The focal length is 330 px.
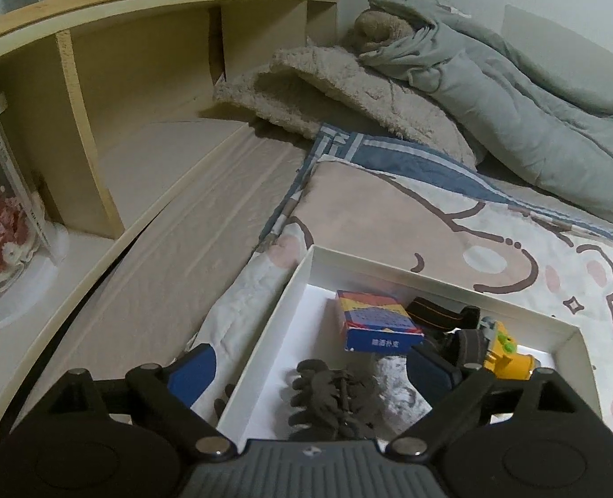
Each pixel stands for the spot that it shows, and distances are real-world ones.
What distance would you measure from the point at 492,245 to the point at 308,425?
14.08 inches

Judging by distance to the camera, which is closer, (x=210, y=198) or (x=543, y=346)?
(x=543, y=346)

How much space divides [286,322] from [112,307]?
0.626ft

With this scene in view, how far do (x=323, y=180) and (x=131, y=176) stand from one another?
0.294 m

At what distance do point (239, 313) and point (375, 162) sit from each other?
0.350 metres

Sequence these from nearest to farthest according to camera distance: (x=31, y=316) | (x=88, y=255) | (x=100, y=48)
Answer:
1. (x=31, y=316)
2. (x=88, y=255)
3. (x=100, y=48)

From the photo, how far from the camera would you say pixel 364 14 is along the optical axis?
0.577 metres

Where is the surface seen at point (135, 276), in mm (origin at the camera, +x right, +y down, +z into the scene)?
(-192, 28, 339)

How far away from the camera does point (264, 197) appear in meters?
0.471

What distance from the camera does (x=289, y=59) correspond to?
50.3 cm

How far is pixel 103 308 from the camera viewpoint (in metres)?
0.306

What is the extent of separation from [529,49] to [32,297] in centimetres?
137.0

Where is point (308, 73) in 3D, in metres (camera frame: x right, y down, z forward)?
(0.003, -0.295, 0.502)

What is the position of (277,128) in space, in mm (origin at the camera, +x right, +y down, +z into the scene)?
(-58, -239, 625)

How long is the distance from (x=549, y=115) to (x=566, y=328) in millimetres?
583

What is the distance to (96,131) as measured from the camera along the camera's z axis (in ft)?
1.680

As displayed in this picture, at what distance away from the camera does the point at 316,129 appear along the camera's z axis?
0.561 metres

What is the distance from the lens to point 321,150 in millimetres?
541

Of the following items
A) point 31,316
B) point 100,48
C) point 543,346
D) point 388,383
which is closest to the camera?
point 388,383

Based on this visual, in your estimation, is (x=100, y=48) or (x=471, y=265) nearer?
(x=471, y=265)

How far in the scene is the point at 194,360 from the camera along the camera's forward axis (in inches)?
4.70

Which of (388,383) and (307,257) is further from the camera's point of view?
(307,257)

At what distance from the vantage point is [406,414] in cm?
20.2
